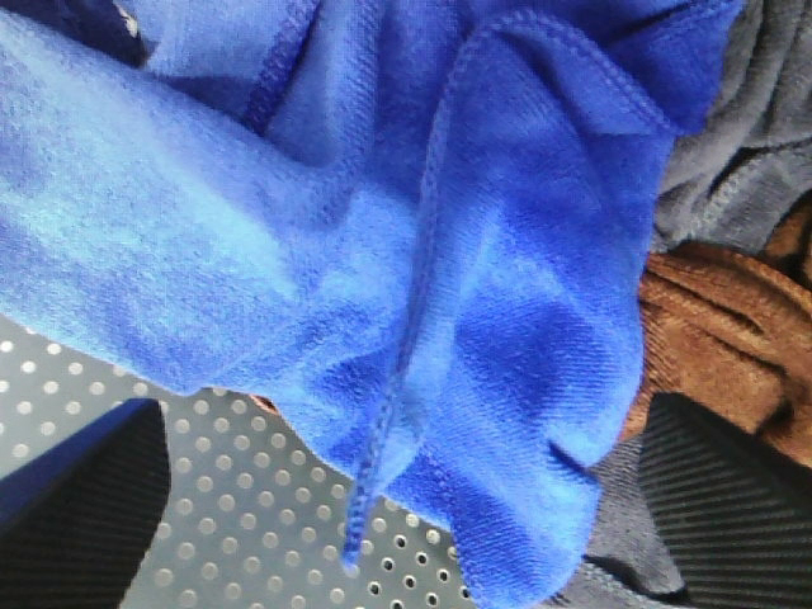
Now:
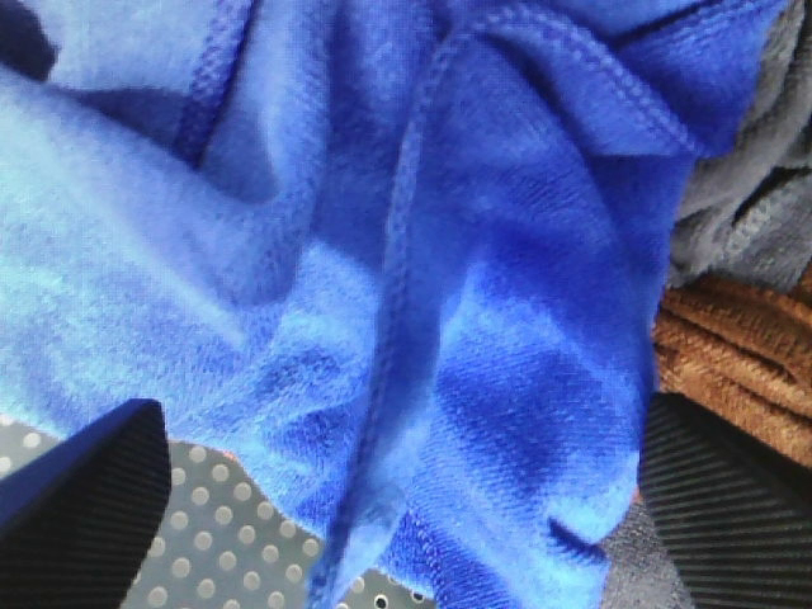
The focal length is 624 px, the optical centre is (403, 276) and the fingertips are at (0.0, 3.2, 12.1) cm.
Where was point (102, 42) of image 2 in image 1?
[194, 37]
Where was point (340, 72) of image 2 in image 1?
[383, 63]
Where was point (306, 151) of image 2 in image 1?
[358, 125]
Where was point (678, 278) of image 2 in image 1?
[662, 244]
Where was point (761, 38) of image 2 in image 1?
[722, 37]
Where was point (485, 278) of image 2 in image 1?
[497, 240]
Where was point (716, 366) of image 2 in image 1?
[694, 319]
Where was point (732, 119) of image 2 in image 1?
[701, 104]
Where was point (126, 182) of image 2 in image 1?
[213, 150]
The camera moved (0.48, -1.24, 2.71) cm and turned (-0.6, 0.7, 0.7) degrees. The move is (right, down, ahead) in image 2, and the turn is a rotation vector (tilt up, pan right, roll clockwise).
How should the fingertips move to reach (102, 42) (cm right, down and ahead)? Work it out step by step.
Same point in image 1: (194, 37)
Lens distortion: small
With the camera's turn undone = (194, 37) rotated by (0.6, -0.7, -0.7) degrees = (182, 31)
Shift in x = 182 - 102 = 80 px
Pixels from centre = 182 - 403 = -221 px
Depth = (focal length * move right - pixels from centre * move ahead) / shift = (624 * 0.48 - (-221) * 2.71) / 80 = (299.52 - (-598.91)) / 80 = 898.43 / 80 = 11.2 cm
Right of the camera = (x - centre x) * depth / focal length = (102 - 403) * 11.2 / 624 = -5.4 cm
Down from the camera = (y - centre y) * depth / focal length = (42 - 276) * 11.2 / 624 = -4.2 cm
Offset = (right, down, depth) - fingertips = (-5.4, -4.2, 11.2) - (0.0, 3.2, 12.1) = (-5.4, -7.4, -0.9) cm
Between the fingers? no
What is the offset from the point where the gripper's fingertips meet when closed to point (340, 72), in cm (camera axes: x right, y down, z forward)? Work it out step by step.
Same point in image 1: (383, 63)
Lens distortion: small
With the camera's turn undone = (383, 63) rotated by (0.6, -0.7, -0.7) degrees = (373, 56)
Shift in x = 373 - 340 = 33 px
Pixels from centre = 373 - 403 = -30 px
Depth = (focal length * move right - pixels from centre * move ahead) / shift = (624 * 0.48 - (-30) * 2.71) / 33 = (299.52 - (-81.3)) / 33 = 380.82 / 33 = 11.5 cm
Right of the camera = (x - centre x) * depth / focal length = (340 - 403) * 11.5 / 624 = -1.2 cm
Down from the camera = (y - centre y) * depth / focal length = (72 - 276) * 11.5 / 624 = -3.8 cm
Offset = (right, down, depth) - fingertips = (-1.2, -3.8, 11.5) - (0.0, 3.2, 12.1) = (-1.2, -7.0, -0.6) cm
Between the fingers? no
